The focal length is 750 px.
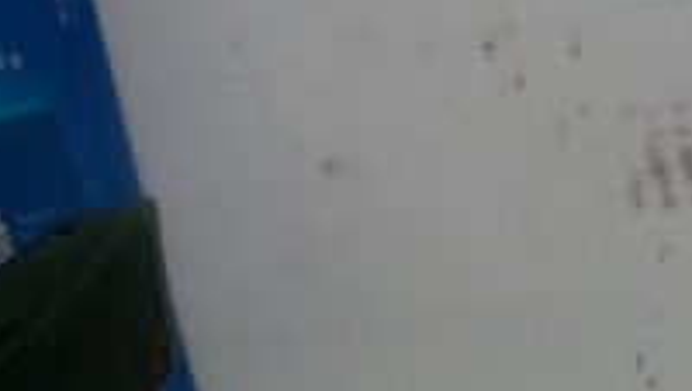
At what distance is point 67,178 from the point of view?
0.841 feet

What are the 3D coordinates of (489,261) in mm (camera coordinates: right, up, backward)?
(57, -26, -291)

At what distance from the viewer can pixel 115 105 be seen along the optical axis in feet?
0.983

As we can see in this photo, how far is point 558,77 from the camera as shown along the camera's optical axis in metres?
0.273

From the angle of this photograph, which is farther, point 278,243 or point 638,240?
point 278,243

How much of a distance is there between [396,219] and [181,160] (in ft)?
0.287

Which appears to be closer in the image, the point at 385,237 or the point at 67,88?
the point at 67,88

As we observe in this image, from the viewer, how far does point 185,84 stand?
29.8 cm

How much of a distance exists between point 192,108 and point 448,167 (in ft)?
0.334

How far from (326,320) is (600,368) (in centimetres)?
11.1

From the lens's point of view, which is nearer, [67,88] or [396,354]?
[67,88]

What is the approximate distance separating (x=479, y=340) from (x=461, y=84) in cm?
10.2

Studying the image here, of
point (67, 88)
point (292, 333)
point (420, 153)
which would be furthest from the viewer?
point (292, 333)

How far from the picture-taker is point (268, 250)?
12.04 inches

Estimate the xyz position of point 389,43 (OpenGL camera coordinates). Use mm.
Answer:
(17, 57, -281)

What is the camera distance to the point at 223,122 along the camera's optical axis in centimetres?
29.9

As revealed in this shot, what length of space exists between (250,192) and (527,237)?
110 mm

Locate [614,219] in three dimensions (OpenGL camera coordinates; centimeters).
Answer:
(10.3, -0.9, -28.0)

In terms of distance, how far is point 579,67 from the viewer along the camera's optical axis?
27.1 centimetres

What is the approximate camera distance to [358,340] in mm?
307

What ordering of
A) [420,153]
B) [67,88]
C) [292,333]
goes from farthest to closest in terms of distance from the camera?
[292,333]
[420,153]
[67,88]

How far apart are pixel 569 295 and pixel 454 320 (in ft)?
0.151

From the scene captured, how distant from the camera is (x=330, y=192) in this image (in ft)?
0.974
